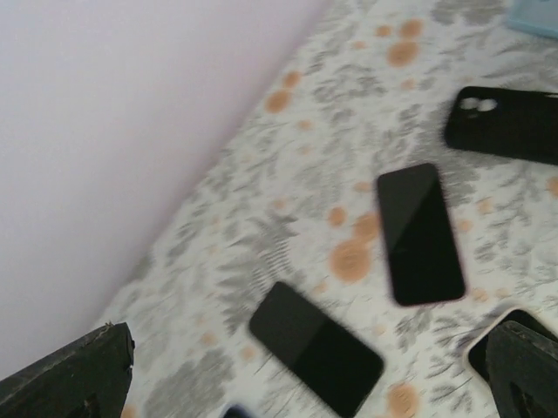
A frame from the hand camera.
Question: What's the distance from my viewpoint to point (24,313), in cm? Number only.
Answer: 47.9

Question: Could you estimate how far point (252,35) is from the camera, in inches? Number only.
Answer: 20.1

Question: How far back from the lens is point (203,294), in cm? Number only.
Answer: 47.8

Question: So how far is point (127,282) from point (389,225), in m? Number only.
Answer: 0.373

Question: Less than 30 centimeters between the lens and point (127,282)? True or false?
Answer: false

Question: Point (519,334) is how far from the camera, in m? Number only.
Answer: 0.078

